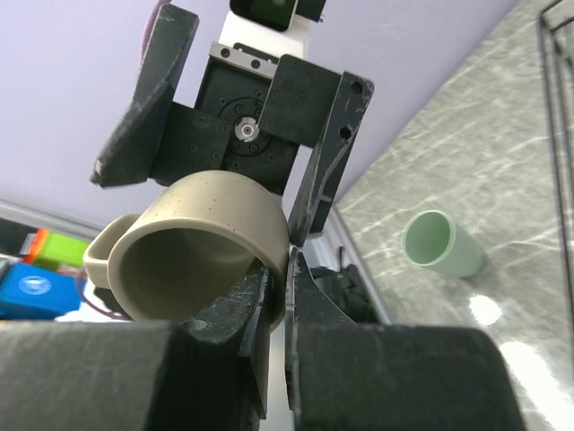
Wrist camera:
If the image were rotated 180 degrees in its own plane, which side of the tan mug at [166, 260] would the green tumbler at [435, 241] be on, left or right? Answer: Left.
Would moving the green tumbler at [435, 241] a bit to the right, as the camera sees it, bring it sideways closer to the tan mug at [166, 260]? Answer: No.
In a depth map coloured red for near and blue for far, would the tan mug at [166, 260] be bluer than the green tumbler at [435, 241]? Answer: No.
